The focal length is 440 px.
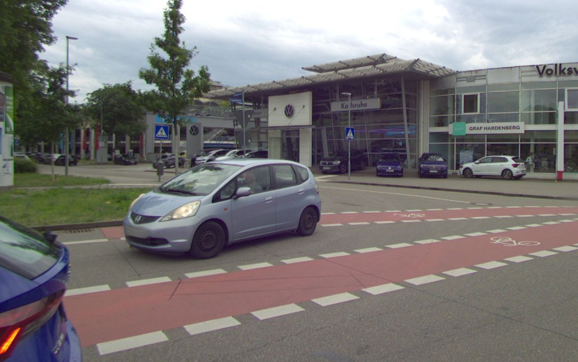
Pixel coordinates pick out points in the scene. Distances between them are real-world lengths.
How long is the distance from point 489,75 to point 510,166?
23.1ft

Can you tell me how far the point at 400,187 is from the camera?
21.9m

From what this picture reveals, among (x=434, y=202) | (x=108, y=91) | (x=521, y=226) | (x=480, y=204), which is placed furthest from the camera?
(x=108, y=91)

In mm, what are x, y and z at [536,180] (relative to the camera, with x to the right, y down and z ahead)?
(14440, -10, 24714)

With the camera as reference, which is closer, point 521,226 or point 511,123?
point 521,226

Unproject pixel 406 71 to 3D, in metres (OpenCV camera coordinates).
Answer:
(8.10, -7.25, 29.33)

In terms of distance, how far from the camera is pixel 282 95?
39.0m

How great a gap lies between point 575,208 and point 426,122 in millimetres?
20468

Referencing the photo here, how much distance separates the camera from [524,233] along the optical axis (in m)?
8.67

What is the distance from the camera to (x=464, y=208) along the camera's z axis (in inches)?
506

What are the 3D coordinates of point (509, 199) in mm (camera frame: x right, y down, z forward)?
(8617, 696, 16635)

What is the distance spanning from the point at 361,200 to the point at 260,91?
2733cm

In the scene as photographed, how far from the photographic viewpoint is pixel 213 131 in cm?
7624

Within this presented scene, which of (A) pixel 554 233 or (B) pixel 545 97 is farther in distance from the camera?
(B) pixel 545 97

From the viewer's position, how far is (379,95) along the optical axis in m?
39.4

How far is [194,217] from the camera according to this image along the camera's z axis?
6.66m

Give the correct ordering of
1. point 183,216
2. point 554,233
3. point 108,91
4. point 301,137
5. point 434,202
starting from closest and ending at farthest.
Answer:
point 183,216 < point 554,233 < point 434,202 < point 301,137 < point 108,91

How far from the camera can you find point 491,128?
29092 millimetres

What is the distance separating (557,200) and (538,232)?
328 inches

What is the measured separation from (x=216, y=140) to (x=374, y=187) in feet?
186

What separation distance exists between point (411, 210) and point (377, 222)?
8.76 ft

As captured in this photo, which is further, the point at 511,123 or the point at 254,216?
the point at 511,123

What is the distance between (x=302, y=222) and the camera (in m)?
8.62
